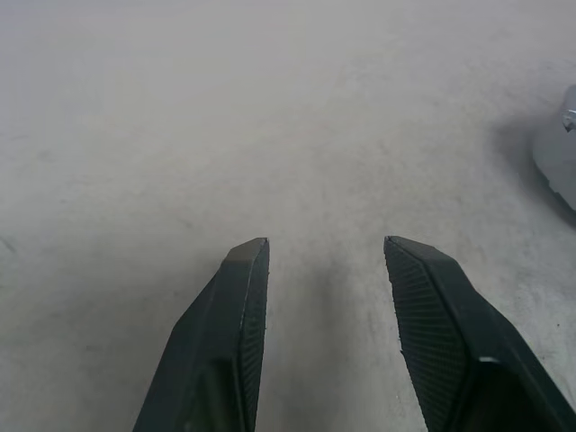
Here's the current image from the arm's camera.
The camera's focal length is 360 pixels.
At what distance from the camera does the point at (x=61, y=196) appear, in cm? 12.1 cm.
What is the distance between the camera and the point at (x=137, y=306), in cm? 10.1 cm.
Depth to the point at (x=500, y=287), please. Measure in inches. 4.7 in.
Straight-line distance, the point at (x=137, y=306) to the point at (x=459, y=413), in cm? 8.5 cm.
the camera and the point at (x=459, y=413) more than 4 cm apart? Yes.
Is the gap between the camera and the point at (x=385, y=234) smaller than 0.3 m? Yes.
